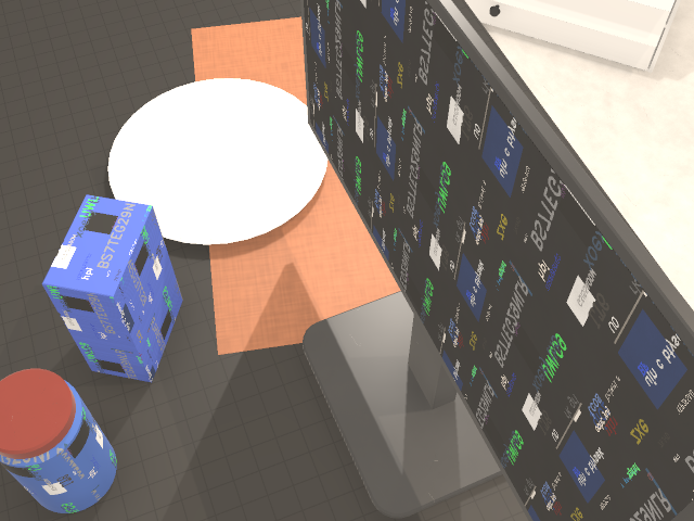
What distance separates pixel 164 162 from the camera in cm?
99.4

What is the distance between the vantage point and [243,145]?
1009 millimetres

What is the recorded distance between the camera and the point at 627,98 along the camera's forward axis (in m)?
2.02

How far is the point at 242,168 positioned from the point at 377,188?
33.8 cm

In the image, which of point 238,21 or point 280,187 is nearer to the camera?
point 280,187

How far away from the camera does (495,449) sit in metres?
0.63

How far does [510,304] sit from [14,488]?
1.723ft

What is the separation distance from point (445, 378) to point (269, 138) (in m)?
0.41

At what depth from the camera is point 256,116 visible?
1.03 meters

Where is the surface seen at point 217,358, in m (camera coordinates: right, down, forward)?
(-0.134, 0.101, 0.850)

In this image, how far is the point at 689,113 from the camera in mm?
1986

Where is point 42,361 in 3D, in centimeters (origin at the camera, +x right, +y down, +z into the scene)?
(-31.3, 10.5, 84.9)

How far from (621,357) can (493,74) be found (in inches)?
6.20

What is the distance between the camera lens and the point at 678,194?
6.054ft

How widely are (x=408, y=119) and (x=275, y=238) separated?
15.52 inches

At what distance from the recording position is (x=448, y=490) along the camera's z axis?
2.496ft

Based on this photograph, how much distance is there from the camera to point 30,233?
3.085 feet

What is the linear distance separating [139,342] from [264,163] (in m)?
0.30

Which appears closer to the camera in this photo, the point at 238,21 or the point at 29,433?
the point at 29,433

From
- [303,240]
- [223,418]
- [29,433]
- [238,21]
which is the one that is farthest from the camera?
[238,21]

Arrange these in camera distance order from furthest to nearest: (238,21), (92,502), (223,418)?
(238,21), (223,418), (92,502)

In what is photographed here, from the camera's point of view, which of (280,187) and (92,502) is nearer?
(92,502)

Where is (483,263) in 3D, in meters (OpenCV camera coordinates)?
(0.087, 0.002, 0.528)
